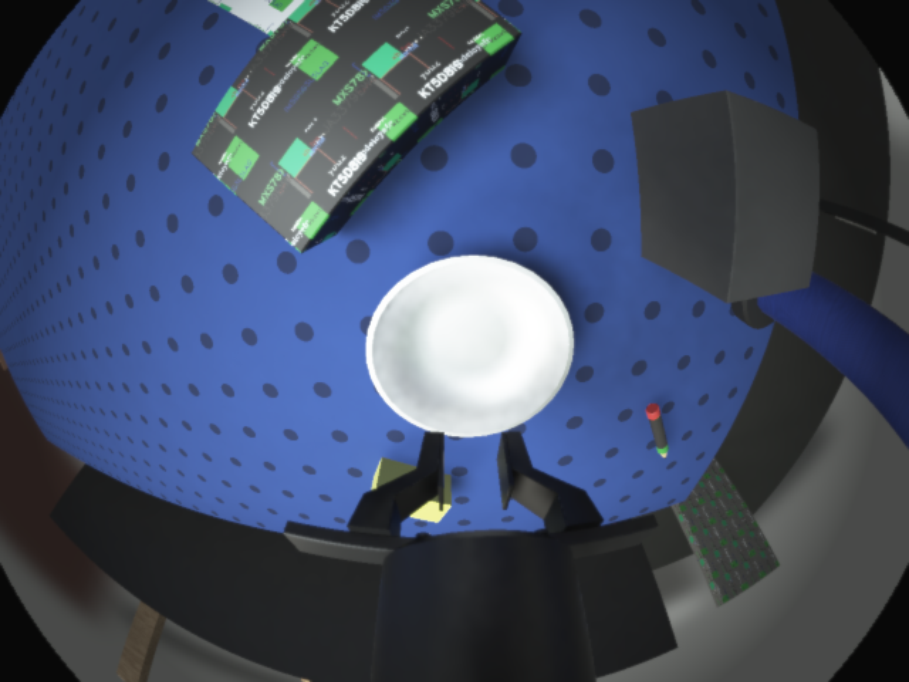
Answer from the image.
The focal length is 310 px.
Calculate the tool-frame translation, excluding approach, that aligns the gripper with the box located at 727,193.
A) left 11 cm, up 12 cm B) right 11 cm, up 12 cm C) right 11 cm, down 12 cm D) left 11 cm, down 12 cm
B)
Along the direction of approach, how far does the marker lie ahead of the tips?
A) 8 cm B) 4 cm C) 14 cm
A)
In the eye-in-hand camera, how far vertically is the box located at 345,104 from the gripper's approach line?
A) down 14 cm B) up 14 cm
B)
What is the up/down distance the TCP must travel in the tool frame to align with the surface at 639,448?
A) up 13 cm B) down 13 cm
B)
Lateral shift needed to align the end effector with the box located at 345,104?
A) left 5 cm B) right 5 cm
A)
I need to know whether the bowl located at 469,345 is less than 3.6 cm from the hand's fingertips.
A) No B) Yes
A)
